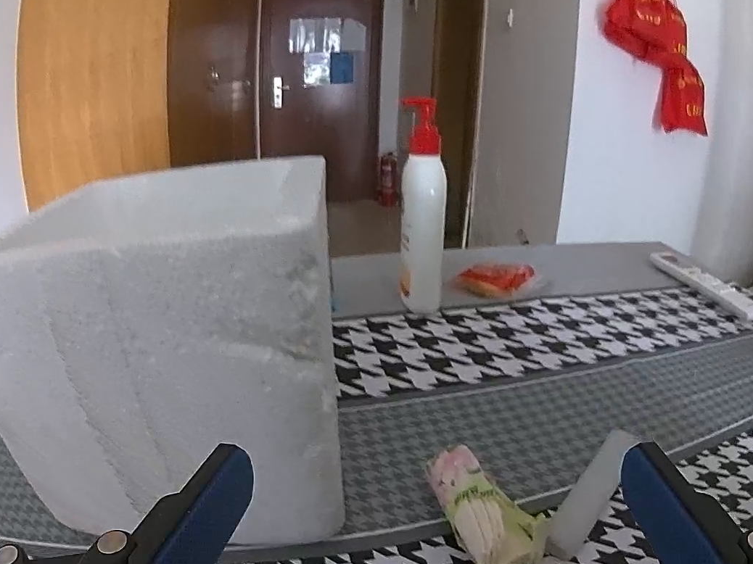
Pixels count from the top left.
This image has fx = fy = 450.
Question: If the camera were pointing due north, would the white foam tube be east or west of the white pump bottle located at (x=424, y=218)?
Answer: east

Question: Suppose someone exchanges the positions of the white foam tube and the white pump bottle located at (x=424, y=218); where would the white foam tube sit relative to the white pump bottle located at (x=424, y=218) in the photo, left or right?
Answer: left

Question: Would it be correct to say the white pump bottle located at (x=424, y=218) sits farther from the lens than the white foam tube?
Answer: yes

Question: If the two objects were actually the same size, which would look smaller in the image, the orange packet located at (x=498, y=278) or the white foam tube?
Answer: the orange packet

